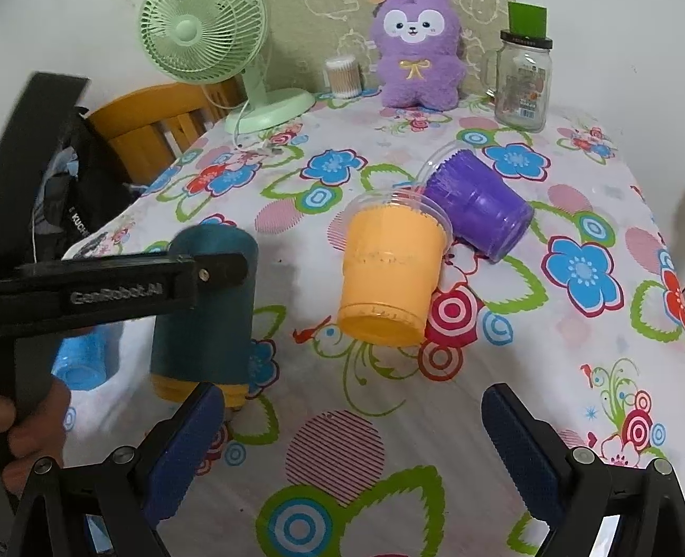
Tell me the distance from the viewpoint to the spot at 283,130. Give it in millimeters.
roughly 472 millimeters
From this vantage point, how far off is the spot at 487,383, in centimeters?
roughly 18 centimeters
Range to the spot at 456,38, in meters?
roughly 0.37 meters
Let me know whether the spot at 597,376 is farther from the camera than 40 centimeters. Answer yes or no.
no
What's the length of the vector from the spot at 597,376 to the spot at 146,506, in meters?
roughly 0.24 meters
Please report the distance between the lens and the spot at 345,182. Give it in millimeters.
roughly 339 millimeters
